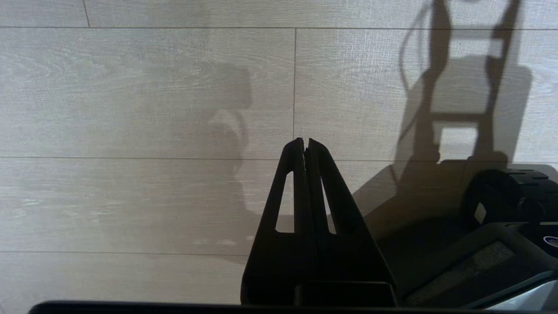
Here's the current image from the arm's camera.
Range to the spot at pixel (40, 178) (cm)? 48.8 cm
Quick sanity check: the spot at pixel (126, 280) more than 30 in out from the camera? no
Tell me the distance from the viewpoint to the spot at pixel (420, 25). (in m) 0.386 m
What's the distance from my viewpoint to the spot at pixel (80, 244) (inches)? 21.3 in
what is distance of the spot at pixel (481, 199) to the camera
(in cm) 43.7 cm
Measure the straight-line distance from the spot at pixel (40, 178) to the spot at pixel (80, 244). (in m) 0.146 m
